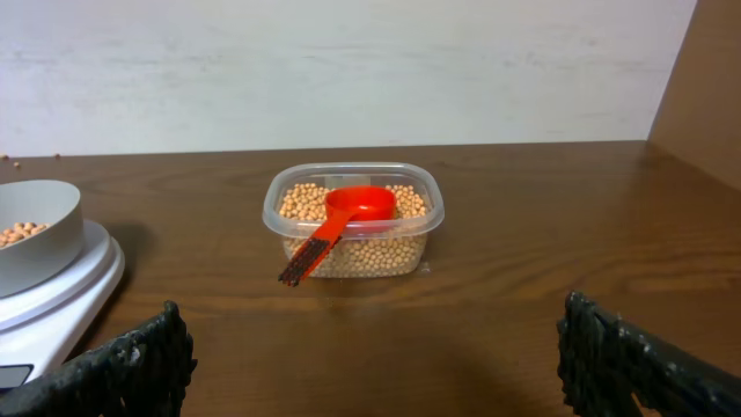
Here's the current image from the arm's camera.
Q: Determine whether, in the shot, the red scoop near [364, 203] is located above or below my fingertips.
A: above
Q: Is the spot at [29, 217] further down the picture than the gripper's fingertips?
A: no
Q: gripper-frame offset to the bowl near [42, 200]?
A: 0.295 m left, 0.064 m down and 0.234 m forward
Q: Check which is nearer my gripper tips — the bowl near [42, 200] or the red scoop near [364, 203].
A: the red scoop
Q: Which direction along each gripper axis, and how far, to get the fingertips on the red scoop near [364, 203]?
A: 0.004 m left, 0.065 m down and 0.233 m forward
